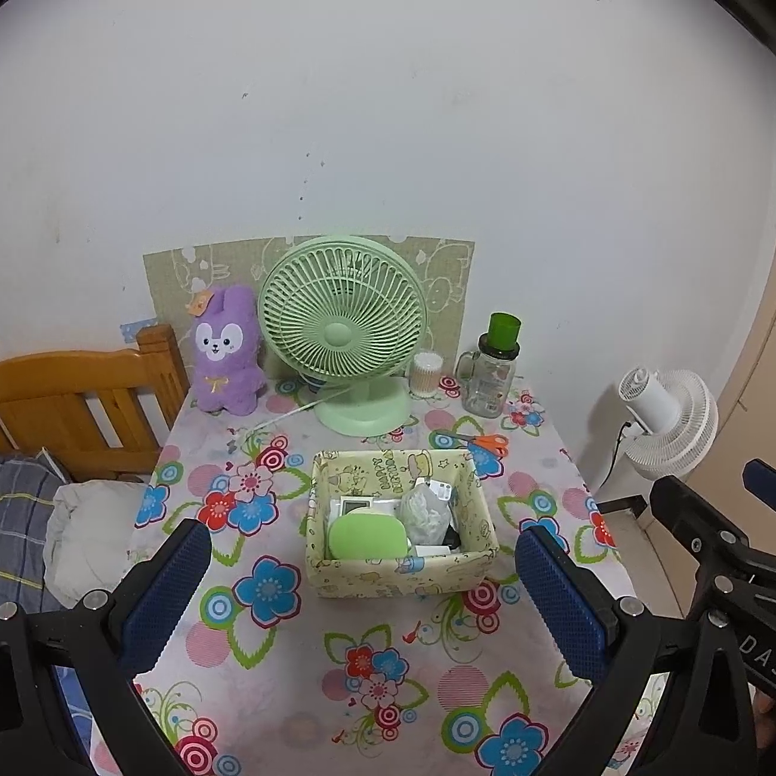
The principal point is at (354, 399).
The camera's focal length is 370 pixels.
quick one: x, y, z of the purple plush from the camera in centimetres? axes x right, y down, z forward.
(-22.7, -6.7, 60.2)
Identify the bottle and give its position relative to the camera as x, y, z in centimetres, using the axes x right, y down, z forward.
(21.5, -7.1, 59.6)
